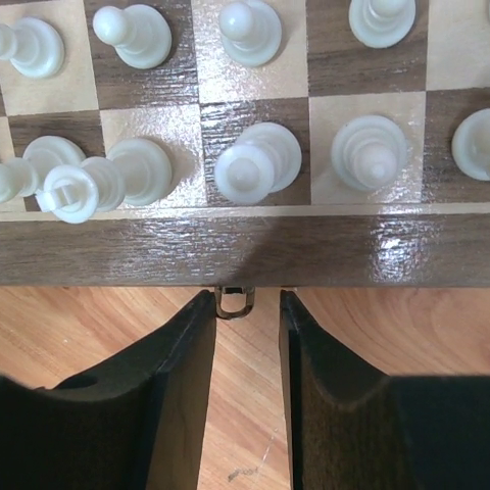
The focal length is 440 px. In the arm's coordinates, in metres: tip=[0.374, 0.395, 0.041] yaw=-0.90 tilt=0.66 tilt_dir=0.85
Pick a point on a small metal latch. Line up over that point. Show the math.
Small metal latch: at (228, 315)
Spot straight below the gripper: (249, 296)
Gap right in the image ≈ -0.008 m
Gap up in the image ≈ -0.009 m
Image right, in the arm's axes = (cos(yaw), sin(yaw)) = (cos(-0.90), sin(-0.90)) = (0.622, -0.783)
Image up, in the arm's axes = (-sin(yaw), cos(yaw)) = (0.783, 0.622)
Move = gap right · image right + gap up · image up = -0.008 · (0.622, -0.783) + (-0.009) · (0.783, 0.622) = (-0.012, 0.001) m
Goal = tip + move = (0.374, 0.395) + (-0.012, 0.001) = (0.362, 0.396) m
Length of the move = √((-0.012)² + 0.001²) = 0.012 m
Lined up before the move (within 0.02 m)? 0.012 < 0.02, so yes
